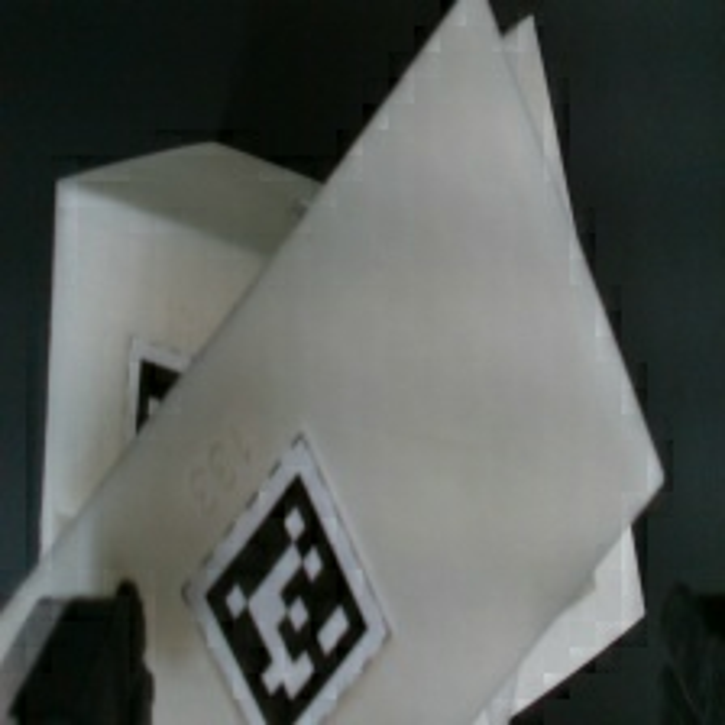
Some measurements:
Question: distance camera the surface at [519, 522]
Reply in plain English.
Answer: Seen from the camera, the surface at [519, 522] lies at a depth of 88 millimetres.

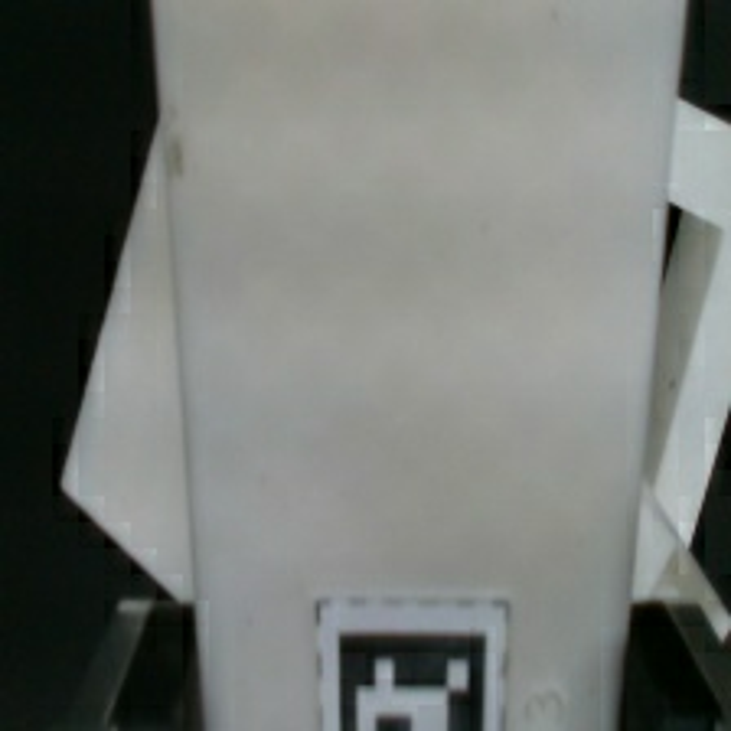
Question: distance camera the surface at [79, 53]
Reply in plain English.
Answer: Seen from the camera, the surface at [79, 53] lies at a depth of 219 millimetres.

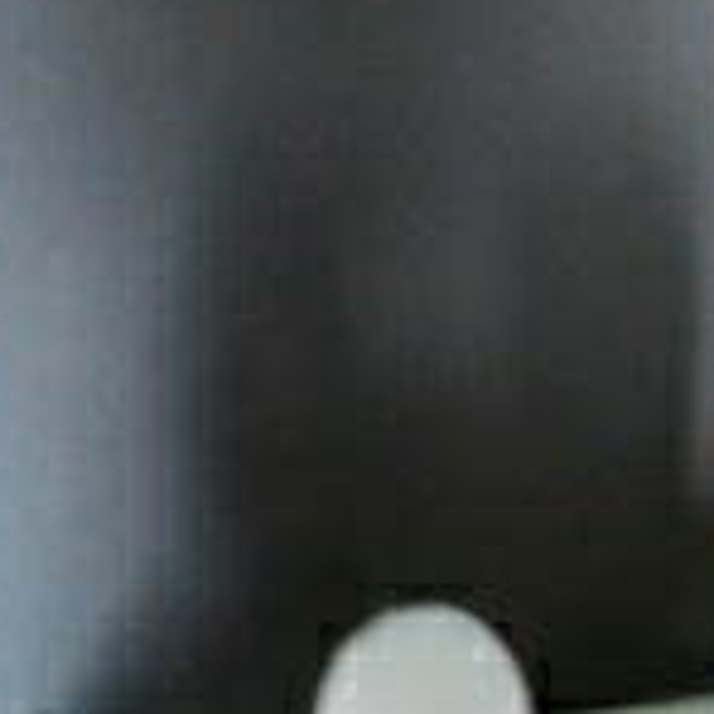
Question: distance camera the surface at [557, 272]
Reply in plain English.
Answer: Seen from the camera, the surface at [557, 272] lies at a depth of 96 millimetres.

